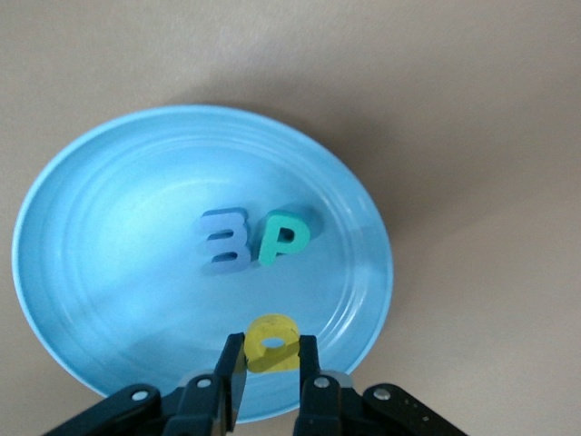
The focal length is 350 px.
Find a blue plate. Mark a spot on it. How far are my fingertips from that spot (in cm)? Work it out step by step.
Where the fingertips would meet: at (271, 355), depth ≈ 16.4 cm
Blue plate: at (110, 199), depth ≈ 18.1 cm
Ahead = object depth - fingertip depth = 18.1 - 16.4 = 1.7 cm
Right of the fingertips ≈ -8.5 cm
Down from the fingertips ≈ -7.4 cm
Straight-line distance = √(ahead² + right² + down²) = √(1.7² + (-8.5)² + (-7.4)²) = 11.4 cm
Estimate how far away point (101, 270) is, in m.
0.197
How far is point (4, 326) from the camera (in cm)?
21.7
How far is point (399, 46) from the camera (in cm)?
17.2
